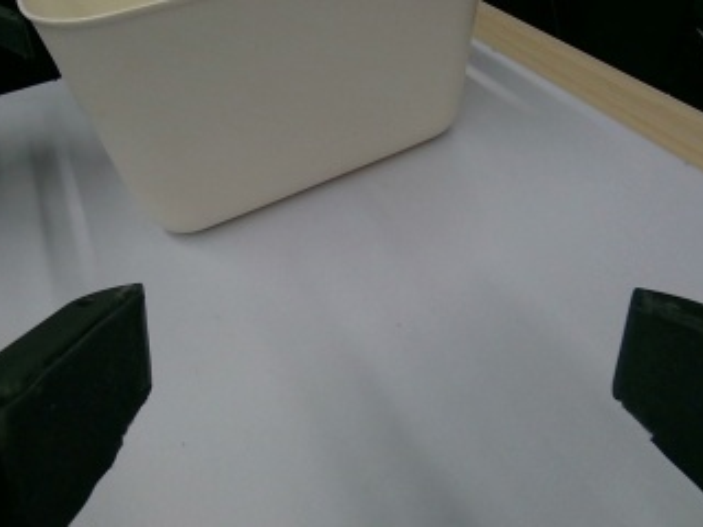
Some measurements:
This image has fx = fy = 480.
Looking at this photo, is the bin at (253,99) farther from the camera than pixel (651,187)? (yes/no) No.
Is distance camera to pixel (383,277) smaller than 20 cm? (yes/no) No.
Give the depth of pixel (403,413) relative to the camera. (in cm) 23.4 cm.
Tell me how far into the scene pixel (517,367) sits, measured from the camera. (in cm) 24.8 cm.
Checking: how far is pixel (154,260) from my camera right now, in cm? 30.5 cm.
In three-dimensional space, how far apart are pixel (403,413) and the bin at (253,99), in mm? 183 mm.
